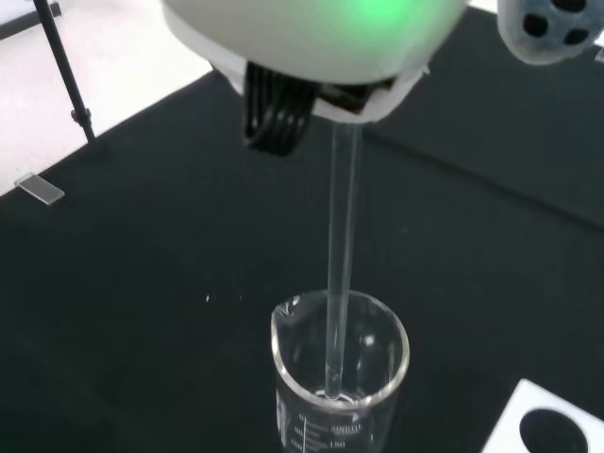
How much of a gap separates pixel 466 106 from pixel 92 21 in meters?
2.087

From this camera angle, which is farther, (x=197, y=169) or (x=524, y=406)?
(x=197, y=169)

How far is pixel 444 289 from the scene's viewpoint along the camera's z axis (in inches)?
17.48

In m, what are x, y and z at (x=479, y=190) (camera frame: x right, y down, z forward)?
(0.160, -0.034, 0.527)

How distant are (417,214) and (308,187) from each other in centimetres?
10.1

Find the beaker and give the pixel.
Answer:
(374,363)

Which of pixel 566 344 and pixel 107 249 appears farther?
pixel 107 249

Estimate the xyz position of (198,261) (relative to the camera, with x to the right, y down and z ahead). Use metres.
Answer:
(-0.084, 0.028, 0.459)

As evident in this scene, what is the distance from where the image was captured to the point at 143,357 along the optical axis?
397mm

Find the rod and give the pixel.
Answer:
(340, 275)

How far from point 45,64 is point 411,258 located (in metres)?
1.978

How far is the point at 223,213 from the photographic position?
49.9 centimetres

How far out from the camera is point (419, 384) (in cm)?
38.6

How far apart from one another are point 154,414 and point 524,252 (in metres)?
0.309

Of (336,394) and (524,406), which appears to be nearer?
(524,406)

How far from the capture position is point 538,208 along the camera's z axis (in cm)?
51.1

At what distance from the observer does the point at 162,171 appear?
0.538m

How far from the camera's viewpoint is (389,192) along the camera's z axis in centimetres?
52.2

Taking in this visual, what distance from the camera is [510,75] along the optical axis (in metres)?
0.669
